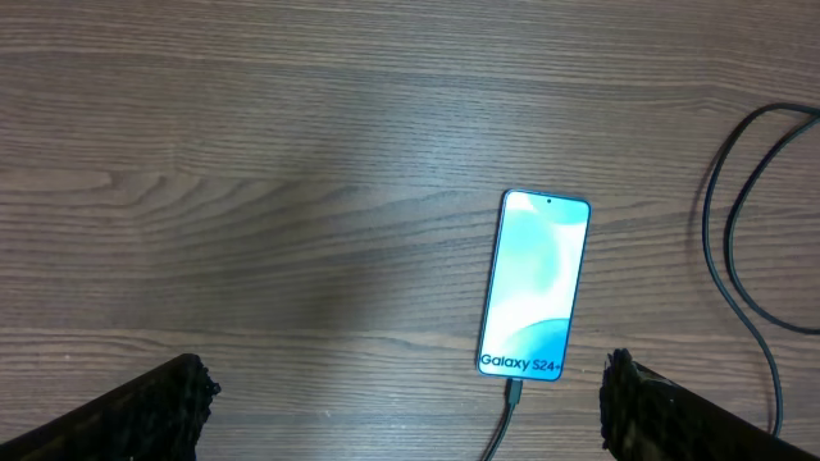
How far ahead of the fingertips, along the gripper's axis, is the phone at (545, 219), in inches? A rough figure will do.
10 inches.
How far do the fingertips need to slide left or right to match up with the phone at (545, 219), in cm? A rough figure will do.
11 centimeters to the right.
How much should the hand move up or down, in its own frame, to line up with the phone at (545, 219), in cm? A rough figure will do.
7 centimeters down.
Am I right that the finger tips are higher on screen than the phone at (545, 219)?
No.
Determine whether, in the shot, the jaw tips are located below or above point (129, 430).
Above.
